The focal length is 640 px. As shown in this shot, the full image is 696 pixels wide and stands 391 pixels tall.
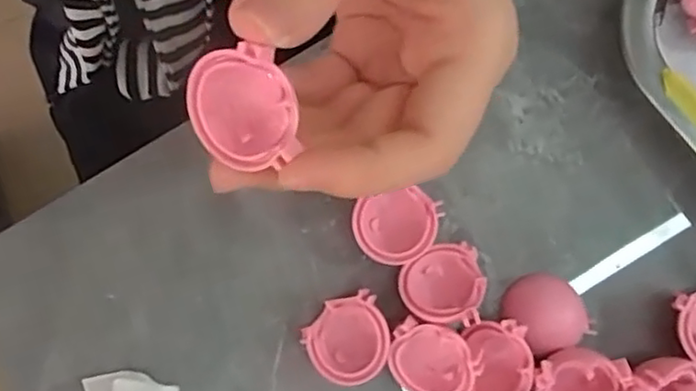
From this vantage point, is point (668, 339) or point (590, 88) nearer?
point (668, 339)

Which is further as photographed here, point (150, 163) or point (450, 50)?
point (150, 163)

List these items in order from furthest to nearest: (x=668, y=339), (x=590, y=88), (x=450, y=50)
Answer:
1. (x=590, y=88)
2. (x=668, y=339)
3. (x=450, y=50)

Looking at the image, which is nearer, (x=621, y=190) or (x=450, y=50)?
(x=450, y=50)

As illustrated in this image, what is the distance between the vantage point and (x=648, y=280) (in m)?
0.234

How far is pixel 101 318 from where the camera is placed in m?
0.240

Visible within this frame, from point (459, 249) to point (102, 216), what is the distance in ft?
0.442

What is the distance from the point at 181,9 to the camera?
36.5cm

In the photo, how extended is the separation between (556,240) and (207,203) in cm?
13.3

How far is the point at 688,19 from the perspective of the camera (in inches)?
9.29

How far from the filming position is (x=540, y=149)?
0.793 feet

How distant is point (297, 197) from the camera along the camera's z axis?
24.4cm

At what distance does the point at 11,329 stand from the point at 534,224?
0.201m

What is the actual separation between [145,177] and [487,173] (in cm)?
13.1

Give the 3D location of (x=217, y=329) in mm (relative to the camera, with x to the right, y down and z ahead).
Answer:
(-49, 50, 238)

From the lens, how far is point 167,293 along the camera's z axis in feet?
0.788

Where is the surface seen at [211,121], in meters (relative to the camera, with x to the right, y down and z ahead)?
(-0.035, -0.019, 0.163)

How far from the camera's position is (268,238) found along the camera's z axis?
9.53 inches

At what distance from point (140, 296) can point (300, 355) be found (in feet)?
0.211

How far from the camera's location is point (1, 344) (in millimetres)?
242

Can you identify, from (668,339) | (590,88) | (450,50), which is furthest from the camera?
(590,88)

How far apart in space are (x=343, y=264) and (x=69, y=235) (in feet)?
0.344

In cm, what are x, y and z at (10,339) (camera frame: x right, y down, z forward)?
(-12.8, 5.4, 24.2)
